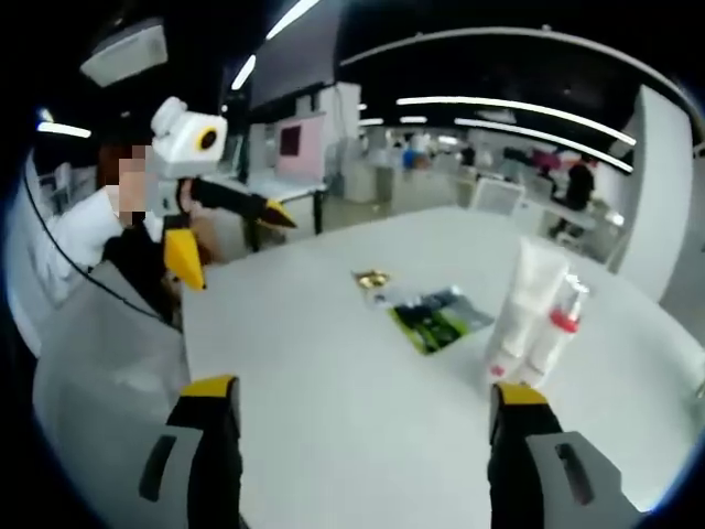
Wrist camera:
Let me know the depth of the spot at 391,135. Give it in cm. 429.8 cm.
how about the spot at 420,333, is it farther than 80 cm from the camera Nope.
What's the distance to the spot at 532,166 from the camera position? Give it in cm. 322.2 cm.
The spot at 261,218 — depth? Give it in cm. 25.3 cm.
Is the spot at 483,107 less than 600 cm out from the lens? Yep.
